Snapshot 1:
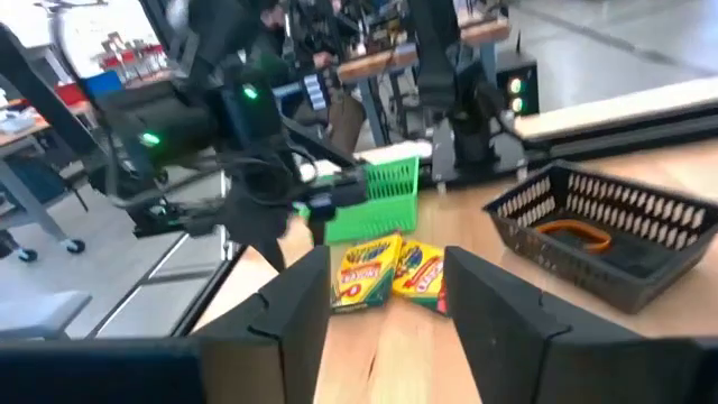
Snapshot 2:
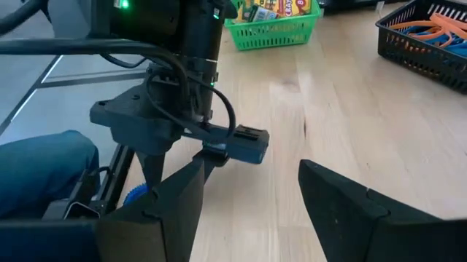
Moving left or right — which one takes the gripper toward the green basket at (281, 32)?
right
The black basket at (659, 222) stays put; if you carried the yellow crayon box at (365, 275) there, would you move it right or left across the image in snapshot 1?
right
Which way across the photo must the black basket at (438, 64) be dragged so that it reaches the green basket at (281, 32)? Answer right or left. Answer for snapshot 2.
left
